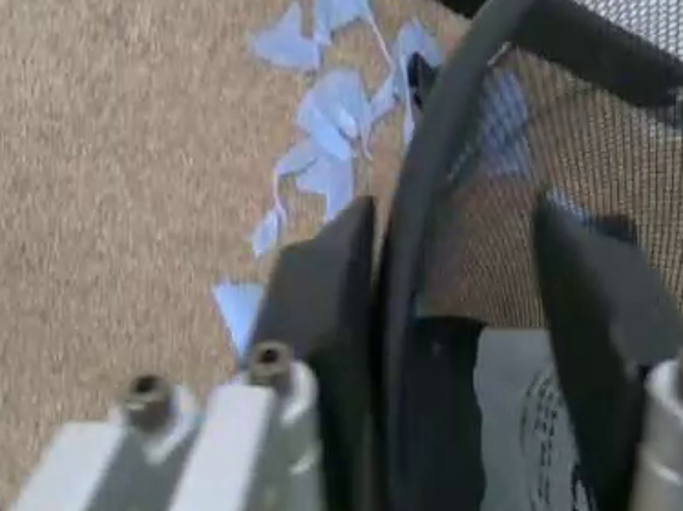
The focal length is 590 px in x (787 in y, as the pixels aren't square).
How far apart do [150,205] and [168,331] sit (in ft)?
0.206

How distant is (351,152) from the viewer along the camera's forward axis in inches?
16.80

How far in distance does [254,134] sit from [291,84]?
0.132 ft

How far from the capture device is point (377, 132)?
1.424 feet

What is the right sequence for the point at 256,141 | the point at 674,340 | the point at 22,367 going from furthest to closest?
the point at 256,141 > the point at 22,367 > the point at 674,340

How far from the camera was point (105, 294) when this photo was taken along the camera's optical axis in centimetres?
37.3

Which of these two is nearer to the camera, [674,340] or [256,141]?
[674,340]

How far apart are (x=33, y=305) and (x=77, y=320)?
0.024 m

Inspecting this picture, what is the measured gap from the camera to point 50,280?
369 mm

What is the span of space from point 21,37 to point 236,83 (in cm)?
13.4

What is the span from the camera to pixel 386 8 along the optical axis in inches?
18.16

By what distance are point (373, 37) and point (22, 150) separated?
9.51 inches

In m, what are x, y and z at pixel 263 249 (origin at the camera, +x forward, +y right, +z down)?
(0.397, -0.049, -0.003)

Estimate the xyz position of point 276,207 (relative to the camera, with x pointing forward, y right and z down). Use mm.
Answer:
(406, -41, -24)

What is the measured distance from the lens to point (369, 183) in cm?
42.3

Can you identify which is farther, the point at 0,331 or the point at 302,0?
the point at 302,0

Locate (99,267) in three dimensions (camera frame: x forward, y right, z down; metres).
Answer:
(0.376, -0.144, 0.005)

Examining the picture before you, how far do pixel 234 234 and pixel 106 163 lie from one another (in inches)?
3.37

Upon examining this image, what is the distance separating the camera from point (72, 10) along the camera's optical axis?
1.356 feet

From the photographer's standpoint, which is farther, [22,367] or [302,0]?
[302,0]

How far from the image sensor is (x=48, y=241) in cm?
37.4

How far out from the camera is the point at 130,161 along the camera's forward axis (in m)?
0.396

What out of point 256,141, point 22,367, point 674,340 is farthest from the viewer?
point 256,141
